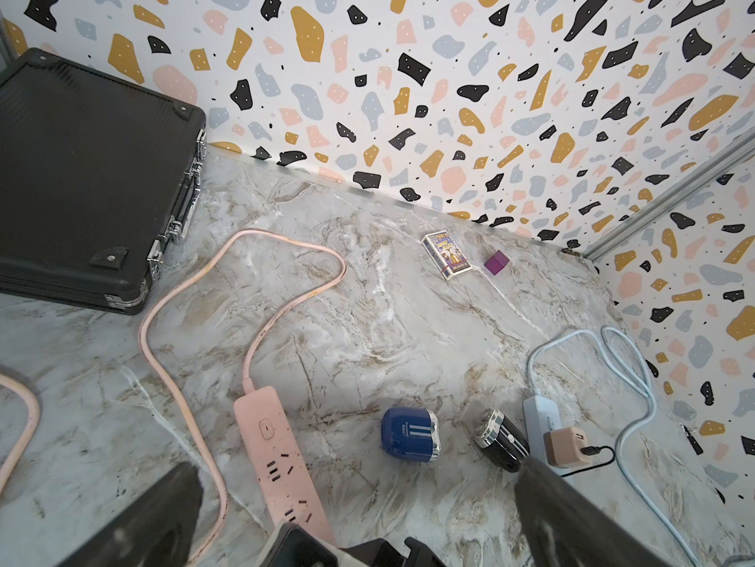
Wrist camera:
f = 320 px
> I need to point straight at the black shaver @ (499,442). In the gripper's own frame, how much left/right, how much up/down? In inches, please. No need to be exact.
Go 7 in right and 10 in down.
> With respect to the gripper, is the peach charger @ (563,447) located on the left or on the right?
Going by the photo, right.
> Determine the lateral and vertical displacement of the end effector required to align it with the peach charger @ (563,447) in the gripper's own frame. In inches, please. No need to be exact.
It's 10 in right and 10 in down.
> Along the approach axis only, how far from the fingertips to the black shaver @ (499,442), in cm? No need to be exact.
The black shaver @ (499,442) is 22 cm ahead.
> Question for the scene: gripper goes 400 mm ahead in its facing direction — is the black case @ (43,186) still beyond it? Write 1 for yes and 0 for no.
0
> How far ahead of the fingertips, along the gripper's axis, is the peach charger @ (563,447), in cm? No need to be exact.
Looks like 22 cm.
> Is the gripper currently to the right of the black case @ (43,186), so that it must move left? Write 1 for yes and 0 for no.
1
